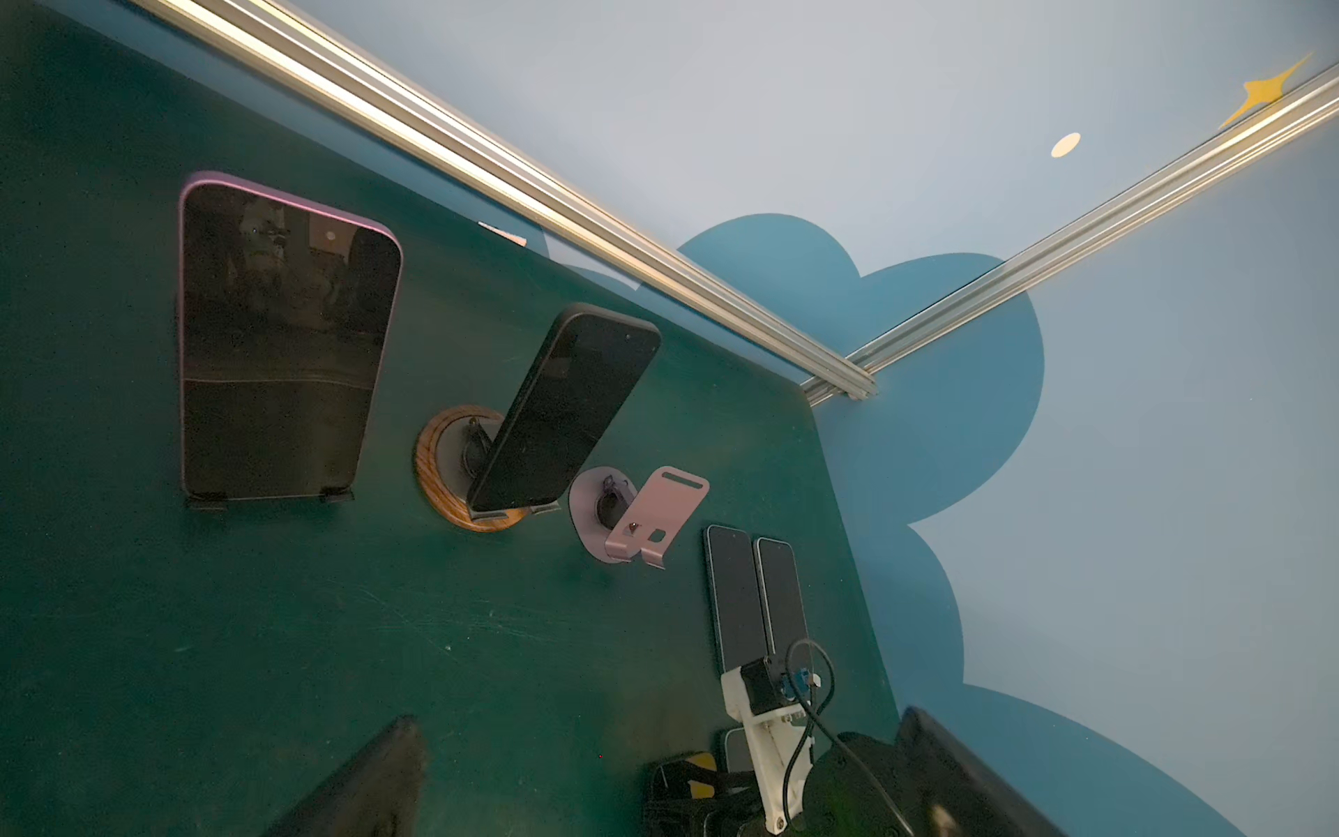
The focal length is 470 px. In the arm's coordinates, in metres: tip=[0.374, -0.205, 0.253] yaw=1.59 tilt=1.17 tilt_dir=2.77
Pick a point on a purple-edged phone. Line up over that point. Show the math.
Purple-edged phone: at (290, 268)
Where the gripper would land: (354, 765)
Error right in the image ≈ -0.099 m
Error up in the image ≈ 0.155 m
Image right, in the arm's axes = (cos(yaw), sin(yaw)) = (cos(1.59), sin(1.59)) = (-0.019, 1.000)
Image up, in the arm's axes = (-sin(yaw), cos(yaw)) = (-1.000, -0.019)
Move = error right · image right + error up · image up = -0.099 · (-0.019, 1.000) + 0.155 · (-1.000, -0.019) = (-0.153, -0.102) m
Target = tip + move = (0.374, -0.205) + (-0.153, -0.102) = (0.221, -0.307) m
Length of the move = √((-0.153)² + (-0.102)²) = 0.184 m
Lined up to begin with (within 0.02 m)? 0.184 ≥ 0.02, so no
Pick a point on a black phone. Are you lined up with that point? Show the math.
Black phone: at (597, 350)
Where the gripper would land: (354, 765)
Error right in the image ≈ 0.025 m
Error up in the image ≈ 0.170 m
Image right, in the arm's axes = (cos(yaw), sin(yaw)) = (cos(1.59), sin(1.59)) = (-0.019, 1.000)
Image up, in the arm's axes = (-sin(yaw), cos(yaw)) = (-1.000, -0.019)
Move = error right · image right + error up · image up = 0.025 · (-0.019, 1.000) + 0.170 · (-1.000, -0.019) = (-0.170, 0.022) m
Target = tip + move = (0.374, -0.205) + (-0.170, 0.022) = (0.204, -0.183) m
Length of the move = √((-0.170)² + 0.022²) = 0.171 m
Lined up (within 0.02 m)? 0.171 ≥ 0.02, so no
